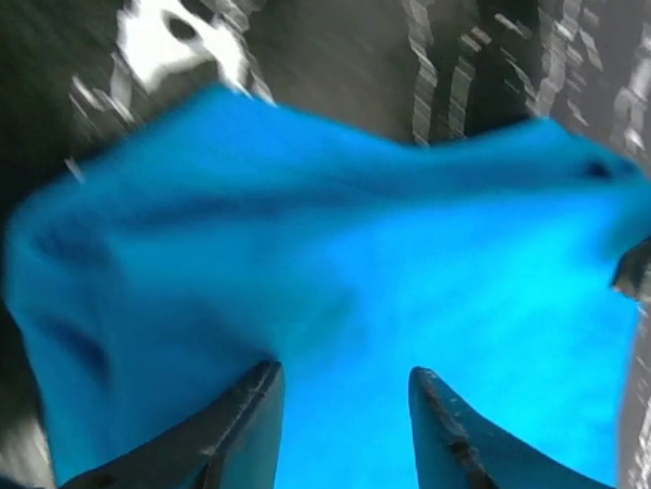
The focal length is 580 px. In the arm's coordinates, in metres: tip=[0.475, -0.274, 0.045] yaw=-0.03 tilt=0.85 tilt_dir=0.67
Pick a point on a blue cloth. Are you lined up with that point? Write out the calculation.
Blue cloth: at (249, 231)
Spot straight below the gripper: (321, 367)
Gap right in the picture ~ -0.013 m
Gap up in the picture ~ 0.037 m
Picture right, in the arm's axes = (cos(yaw), sin(yaw)) = (cos(-0.03), sin(-0.03)) = (1.000, -0.030)
Picture up, in the arm's axes = (-sin(yaw), cos(yaw)) = (0.030, 1.000)
Move = gap right * picture right + gap up * picture up = -0.013 * (1.000, -0.030) + 0.037 * (0.030, 1.000) = (-0.012, 0.037) m
Goal = tip + move = (0.475, -0.274) + (-0.012, 0.037) = (0.463, -0.237) m
Length of the move = sqrt((-0.012)**2 + 0.037**2) = 0.039 m
Lined up (within 0.02 m)? 0.039 >= 0.02, so no
